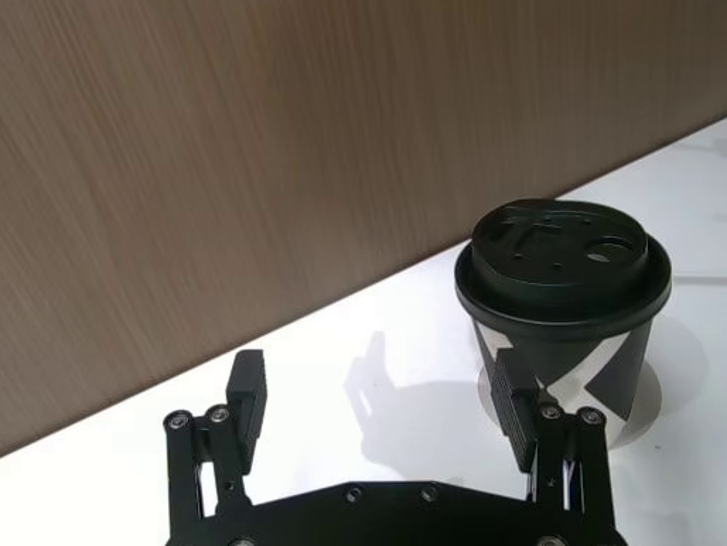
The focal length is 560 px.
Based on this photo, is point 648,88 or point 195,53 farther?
point 648,88

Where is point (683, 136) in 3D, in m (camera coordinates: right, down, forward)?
(0.314, -0.134, 0.538)

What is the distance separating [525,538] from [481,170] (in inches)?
14.32

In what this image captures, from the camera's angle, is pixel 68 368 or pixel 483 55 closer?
pixel 68 368

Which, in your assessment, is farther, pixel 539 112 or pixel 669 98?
pixel 669 98

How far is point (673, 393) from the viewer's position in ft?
0.903

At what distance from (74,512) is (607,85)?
0.487m

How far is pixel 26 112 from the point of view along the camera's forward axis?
285mm

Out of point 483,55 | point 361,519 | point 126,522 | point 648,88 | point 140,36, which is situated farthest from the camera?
point 648,88

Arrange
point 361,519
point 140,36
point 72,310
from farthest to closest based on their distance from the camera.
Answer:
1. point 72,310
2. point 140,36
3. point 361,519

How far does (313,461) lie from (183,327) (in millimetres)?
142

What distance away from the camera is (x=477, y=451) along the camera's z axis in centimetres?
27.9

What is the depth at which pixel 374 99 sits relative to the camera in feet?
1.227

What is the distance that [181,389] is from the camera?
0.366 metres

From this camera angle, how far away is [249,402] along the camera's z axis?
15.3cm

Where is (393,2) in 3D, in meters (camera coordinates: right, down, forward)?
(0.020, -0.175, 0.352)

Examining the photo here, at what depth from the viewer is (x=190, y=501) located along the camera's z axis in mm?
128

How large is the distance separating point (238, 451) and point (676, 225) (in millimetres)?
370

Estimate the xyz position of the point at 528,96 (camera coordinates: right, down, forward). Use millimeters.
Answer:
(130, -139, 434)

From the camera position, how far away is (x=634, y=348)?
0.741 ft

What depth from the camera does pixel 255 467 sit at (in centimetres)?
29.5

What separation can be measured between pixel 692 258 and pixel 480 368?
16.2cm

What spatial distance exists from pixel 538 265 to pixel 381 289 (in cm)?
21.3
